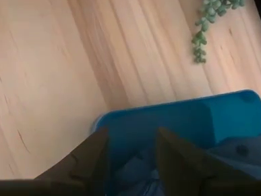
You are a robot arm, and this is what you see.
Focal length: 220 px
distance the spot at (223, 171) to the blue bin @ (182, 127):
22.3 cm
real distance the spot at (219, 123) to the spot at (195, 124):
3.1 cm
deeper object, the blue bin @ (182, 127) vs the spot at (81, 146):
the blue bin @ (182, 127)
